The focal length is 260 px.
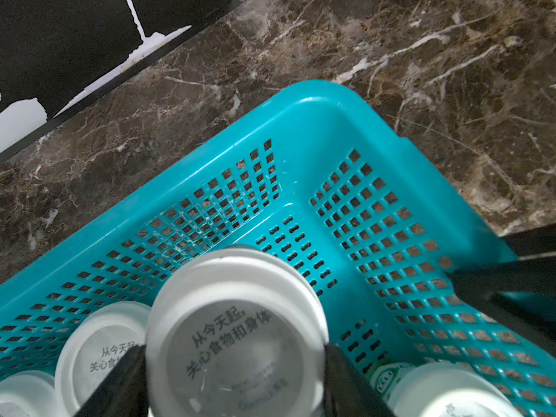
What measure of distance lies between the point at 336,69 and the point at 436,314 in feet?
0.741

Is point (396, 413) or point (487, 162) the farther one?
point (487, 162)

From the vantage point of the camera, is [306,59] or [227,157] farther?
[306,59]

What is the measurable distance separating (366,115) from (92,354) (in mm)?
204

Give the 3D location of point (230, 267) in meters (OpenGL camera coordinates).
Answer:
(-0.016, -0.018, -0.084)

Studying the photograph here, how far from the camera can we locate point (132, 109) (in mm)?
267

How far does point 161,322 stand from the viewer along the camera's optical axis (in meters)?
0.078

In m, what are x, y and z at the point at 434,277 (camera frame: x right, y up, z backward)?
(0.086, -0.036, -0.164)

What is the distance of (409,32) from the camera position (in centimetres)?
29.8

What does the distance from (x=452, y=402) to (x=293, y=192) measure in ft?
0.500

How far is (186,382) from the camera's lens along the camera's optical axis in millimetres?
79

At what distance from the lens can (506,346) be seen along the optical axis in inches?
5.86

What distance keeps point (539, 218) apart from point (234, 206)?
10.06 inches

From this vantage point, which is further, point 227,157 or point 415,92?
point 415,92

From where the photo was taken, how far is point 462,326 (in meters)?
0.165

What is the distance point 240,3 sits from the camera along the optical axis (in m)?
0.303

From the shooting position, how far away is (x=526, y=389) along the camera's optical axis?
15.5cm

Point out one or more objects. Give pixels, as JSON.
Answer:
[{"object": "held yogurt cup", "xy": [234, 307]}]
